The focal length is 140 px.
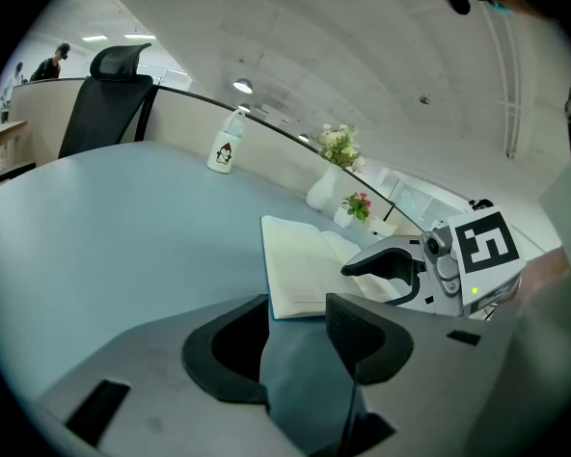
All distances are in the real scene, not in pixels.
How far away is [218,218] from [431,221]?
4645mm

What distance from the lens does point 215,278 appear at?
0.137 meters

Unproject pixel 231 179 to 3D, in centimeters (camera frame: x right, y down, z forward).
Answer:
(-17.3, -15.3, 43.5)

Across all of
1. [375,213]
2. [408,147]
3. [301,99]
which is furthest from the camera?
[301,99]

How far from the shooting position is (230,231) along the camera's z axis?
21.3 cm

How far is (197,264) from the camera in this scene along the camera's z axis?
0.459ft

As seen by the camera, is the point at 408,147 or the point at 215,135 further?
the point at 408,147

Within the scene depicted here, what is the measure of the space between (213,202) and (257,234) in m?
0.112

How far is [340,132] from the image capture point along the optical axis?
1.443 feet

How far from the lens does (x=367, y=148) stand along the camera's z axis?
379.2cm

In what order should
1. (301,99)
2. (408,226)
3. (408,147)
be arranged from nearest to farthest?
(408,226)
(408,147)
(301,99)

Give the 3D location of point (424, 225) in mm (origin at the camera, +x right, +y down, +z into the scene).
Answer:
(3660, -65, 2883)

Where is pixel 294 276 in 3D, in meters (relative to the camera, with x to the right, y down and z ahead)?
(0.011, 0.061, 0.179)

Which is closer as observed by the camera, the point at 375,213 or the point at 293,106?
the point at 375,213

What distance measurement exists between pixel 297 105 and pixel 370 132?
2.692 m

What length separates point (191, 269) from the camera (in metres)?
0.132

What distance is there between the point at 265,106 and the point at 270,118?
1.660 ft

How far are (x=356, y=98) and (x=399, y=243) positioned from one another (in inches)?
191.24

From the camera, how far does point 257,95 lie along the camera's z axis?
428.5 centimetres

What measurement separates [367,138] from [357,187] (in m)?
4.408

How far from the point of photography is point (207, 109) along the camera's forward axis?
0.481 meters

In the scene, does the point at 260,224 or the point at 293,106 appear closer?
the point at 260,224

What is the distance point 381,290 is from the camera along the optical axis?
22.4 cm
